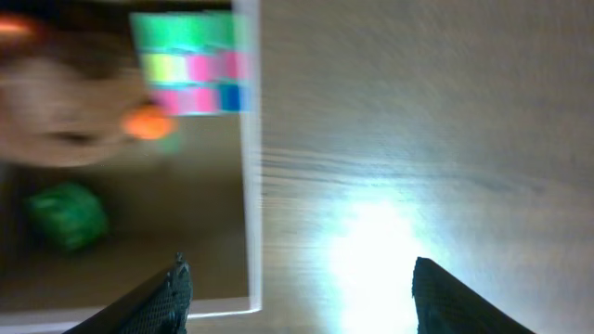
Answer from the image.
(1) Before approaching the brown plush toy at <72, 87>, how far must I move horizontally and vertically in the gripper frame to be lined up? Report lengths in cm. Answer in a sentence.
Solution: To line the gripper up with the brown plush toy at <72, 87> in its own frame, it should move 12 cm left and 4 cm up.
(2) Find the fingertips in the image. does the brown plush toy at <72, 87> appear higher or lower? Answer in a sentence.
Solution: In the image, the brown plush toy at <72, 87> appears higher than the fingertips.
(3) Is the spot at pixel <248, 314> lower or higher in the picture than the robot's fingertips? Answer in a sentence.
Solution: In the picture, the spot at pixel <248, 314> appears lower than the robot's fingertips.
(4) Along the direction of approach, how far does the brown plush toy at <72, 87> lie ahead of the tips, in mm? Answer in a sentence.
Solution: The gripper's remaining advance to be level with the brown plush toy at <72, 87> is 93 mm.
